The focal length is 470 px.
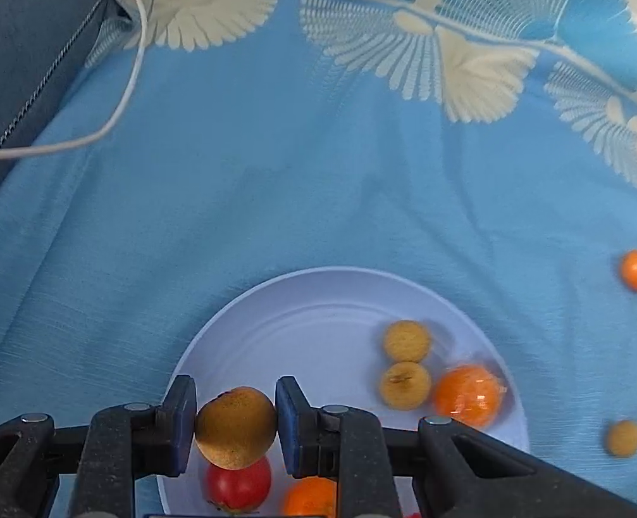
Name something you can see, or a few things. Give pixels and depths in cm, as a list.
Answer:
- small yellow-brown fruit (236, 423): 12.7 cm
- pale blue plate (290, 317): 24.7 cm

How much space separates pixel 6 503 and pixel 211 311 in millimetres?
195

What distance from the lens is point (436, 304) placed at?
10.25 inches

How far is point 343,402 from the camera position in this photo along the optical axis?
0.236 meters

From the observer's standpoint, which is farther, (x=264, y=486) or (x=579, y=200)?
(x=579, y=200)

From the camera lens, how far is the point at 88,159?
28.3 cm

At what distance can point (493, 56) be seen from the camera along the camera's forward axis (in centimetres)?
43.6

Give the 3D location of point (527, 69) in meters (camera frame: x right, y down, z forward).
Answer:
(0.229, -0.198, 0.438)

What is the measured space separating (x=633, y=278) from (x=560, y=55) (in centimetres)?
24.9

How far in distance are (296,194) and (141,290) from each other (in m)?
0.116

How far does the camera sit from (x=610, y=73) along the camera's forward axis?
0.433 metres

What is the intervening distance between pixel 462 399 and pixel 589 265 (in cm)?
19.7

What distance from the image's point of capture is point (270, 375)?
232 mm

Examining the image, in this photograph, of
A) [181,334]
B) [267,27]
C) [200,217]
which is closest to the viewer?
[181,334]

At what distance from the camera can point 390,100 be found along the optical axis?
0.371 metres

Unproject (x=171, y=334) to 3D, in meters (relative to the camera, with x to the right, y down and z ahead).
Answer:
(-0.077, 0.040, 0.237)

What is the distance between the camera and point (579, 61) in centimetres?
42.9
